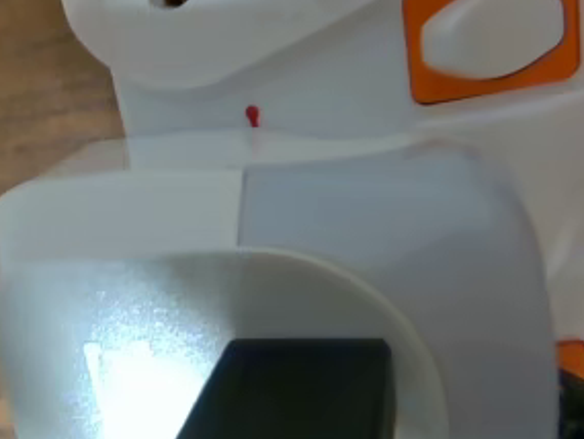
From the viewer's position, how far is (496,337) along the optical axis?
7.1 cm

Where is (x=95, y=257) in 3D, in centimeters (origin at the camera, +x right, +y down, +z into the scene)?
(-2.2, 0.4, 7.3)

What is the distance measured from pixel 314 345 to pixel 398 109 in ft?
0.12

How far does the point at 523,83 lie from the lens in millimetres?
93

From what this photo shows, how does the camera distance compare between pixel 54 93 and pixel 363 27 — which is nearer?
pixel 363 27

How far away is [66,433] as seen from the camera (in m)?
0.08

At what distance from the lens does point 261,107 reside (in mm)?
95

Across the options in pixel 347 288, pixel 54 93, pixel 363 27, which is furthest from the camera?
pixel 54 93

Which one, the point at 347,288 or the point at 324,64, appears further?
the point at 324,64

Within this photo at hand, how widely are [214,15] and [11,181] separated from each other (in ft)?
0.23

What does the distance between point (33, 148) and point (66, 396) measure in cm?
6.7

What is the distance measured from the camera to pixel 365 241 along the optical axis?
0.231ft

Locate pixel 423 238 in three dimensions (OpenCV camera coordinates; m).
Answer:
(0.013, 0.002, 0.071)

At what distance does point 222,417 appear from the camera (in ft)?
0.20

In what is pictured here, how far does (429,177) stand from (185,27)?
0.04 metres

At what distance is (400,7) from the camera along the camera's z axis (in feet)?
0.29

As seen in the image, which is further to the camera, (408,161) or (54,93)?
(54,93)

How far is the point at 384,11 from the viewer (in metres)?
0.09

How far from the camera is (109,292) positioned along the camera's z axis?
0.07m

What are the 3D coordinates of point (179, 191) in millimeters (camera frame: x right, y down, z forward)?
(-13, -3, 75)

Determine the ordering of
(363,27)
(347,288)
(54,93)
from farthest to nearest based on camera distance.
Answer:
(54,93), (363,27), (347,288)

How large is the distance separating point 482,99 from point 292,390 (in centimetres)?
5.0

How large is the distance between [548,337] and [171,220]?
0.04 meters
